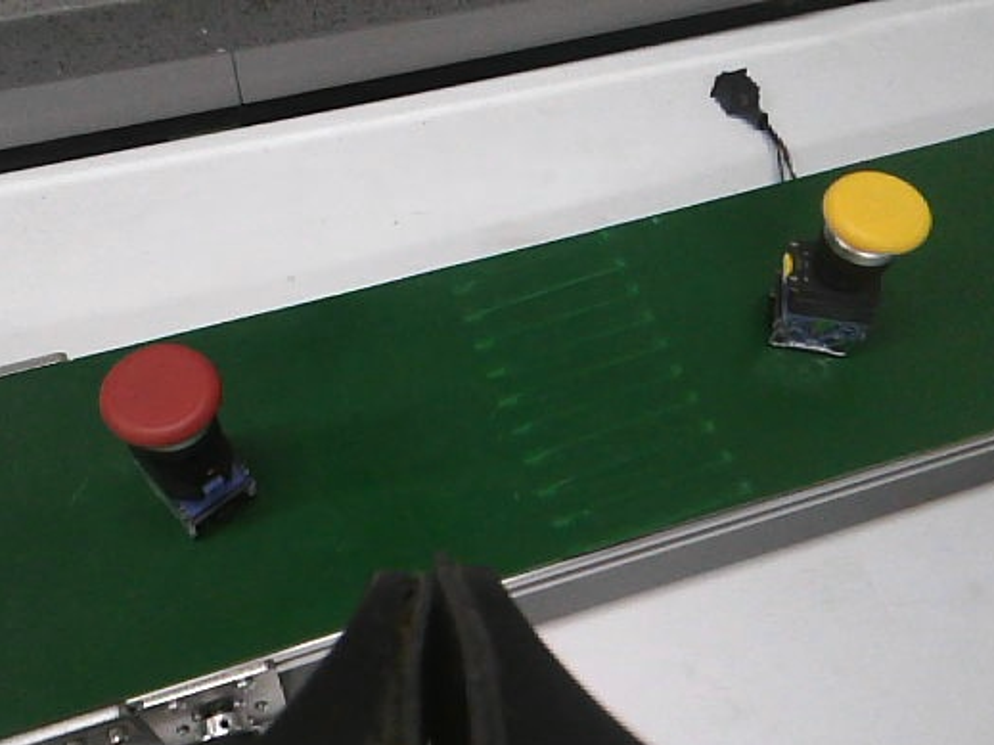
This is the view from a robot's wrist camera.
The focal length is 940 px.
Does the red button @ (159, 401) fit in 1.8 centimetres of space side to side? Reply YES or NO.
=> NO
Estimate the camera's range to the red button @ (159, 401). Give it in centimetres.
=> about 29.8 centimetres
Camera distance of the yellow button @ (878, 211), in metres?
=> about 0.355 metres
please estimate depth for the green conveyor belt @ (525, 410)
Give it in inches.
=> about 15.3 inches
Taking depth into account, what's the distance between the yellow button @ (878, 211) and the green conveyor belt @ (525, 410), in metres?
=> about 0.151 metres
